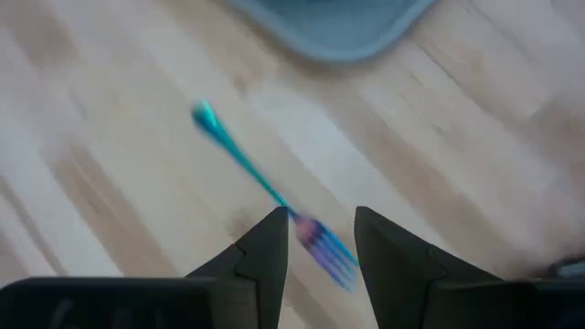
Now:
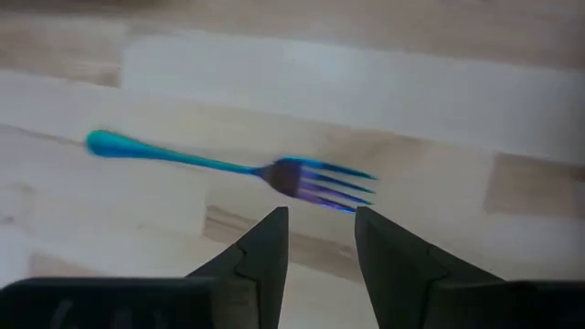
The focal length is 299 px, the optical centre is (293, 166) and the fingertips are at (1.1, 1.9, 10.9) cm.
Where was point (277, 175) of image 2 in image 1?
[305, 230]
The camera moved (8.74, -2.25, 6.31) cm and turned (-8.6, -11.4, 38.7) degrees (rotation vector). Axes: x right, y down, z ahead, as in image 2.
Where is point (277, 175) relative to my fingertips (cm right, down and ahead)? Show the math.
Match in image 1: (305, 230)
Lens distortion: small
With the camera's turn undone = (305, 230) rotated by (8.6, 11.4, -38.7) degrees = (385, 147)
Disparity in x = 385 - 277 = 108 px
Pixels from centre = 385 - 293 = 92 px
Depth = (focal length * move right - pixels from centre * move ahead) / disparity = (299 * 8.74 - 92 * 6.31) / 108 = (2613.26 - 580.52) / 108 = 2032.74 / 108 = 18.8 cm
Right of the camera = (x - centre x) * depth / focal length = (277 - 293) * 18.8 / 299 = -1.0 cm
Down from the camera = (y - centre y) * depth / focal length = (175 - 166) * 18.8 / 299 = 0.6 cm
From the fingertips = (right, down, depth) - fingertips = (-1.0, 0.6, 18.8) - (1.1, 1.9, 10.9) = (-2.1, -1.3, 7.9) cm
Between the fingers? no
